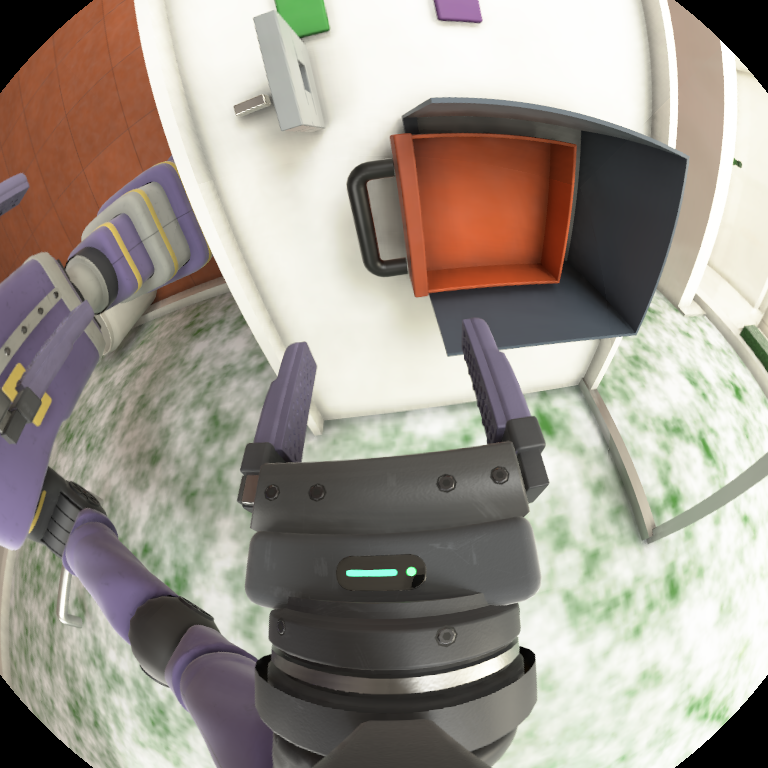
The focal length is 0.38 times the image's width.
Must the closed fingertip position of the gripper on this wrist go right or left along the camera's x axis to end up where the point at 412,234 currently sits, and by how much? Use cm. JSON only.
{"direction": "right", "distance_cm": 2.2}

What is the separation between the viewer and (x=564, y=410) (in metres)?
0.44

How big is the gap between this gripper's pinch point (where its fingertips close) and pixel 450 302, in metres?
0.15

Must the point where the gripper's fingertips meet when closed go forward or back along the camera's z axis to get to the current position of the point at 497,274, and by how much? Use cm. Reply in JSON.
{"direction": "forward", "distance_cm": 12.9}

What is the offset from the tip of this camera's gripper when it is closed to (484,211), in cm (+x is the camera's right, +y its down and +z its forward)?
(9.3, -14.3, 9.8)

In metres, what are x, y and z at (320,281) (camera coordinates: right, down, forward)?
(-0.072, -0.115, 0.308)

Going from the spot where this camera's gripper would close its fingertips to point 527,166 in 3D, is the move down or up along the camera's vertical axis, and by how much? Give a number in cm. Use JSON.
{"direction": "up", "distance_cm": 17.9}

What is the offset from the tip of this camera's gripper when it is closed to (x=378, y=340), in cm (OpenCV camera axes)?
(-0.8, -3.9, 24.9)

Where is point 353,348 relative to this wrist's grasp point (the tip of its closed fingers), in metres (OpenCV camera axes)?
(-0.042, -0.029, 0.258)

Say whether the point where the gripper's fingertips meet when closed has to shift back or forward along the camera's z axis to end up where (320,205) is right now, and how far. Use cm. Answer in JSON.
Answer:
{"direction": "forward", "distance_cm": 11.3}

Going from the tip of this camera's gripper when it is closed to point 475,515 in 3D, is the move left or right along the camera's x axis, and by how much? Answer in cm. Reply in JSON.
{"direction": "right", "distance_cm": 2.0}

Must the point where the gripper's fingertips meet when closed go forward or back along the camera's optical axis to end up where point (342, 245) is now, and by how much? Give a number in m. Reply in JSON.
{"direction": "forward", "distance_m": 0.148}

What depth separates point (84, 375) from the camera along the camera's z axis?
23.5cm

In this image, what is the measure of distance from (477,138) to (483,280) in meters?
0.14

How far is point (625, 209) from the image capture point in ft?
0.53

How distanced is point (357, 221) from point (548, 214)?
0.19 m

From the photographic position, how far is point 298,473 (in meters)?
0.07

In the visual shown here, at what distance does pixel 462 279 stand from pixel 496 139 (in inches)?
5.53

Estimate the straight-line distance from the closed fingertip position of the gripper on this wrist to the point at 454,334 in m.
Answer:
0.11

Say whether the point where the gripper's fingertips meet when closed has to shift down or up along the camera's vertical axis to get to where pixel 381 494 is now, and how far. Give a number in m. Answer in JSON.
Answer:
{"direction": "down", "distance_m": 0.044}
